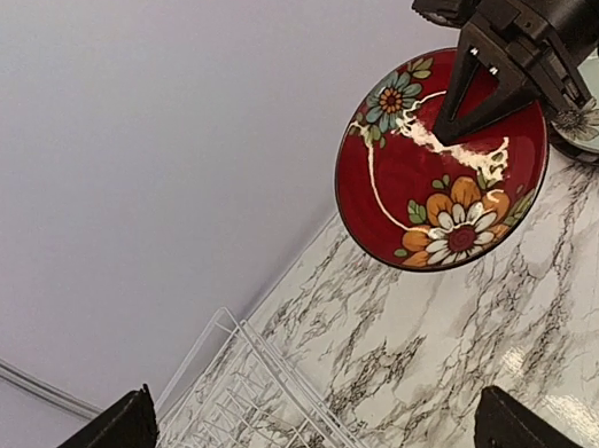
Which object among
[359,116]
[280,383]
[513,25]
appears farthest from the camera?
[280,383]

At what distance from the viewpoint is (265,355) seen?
24.12 inches

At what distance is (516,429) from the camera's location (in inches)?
2.71

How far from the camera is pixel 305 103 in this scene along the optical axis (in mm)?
632

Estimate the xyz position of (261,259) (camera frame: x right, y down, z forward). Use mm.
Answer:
(-71, 66, 711)

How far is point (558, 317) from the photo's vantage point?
0.307m

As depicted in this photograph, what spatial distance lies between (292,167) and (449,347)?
0.405 metres

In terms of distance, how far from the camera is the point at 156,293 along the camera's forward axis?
66.8 centimetres

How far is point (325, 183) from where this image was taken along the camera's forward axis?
698 mm

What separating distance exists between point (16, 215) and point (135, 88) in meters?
0.298

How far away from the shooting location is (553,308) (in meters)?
0.316

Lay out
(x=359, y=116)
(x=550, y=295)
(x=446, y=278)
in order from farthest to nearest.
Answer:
(x=446, y=278)
(x=550, y=295)
(x=359, y=116)

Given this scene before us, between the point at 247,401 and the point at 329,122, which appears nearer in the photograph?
the point at 247,401

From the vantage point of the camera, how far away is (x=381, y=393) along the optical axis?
41.4 centimetres

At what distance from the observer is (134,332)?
68.1 centimetres

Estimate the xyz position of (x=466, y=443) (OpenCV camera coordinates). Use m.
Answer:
(0.157, 0.212, 0.306)

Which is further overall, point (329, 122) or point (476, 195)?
point (329, 122)

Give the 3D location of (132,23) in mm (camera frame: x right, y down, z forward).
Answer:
(-257, -303, 498)

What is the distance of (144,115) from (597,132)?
626mm

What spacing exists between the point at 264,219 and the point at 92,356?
447mm

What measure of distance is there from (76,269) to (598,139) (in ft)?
2.613

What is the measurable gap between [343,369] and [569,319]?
0.285 metres

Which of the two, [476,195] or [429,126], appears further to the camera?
[429,126]
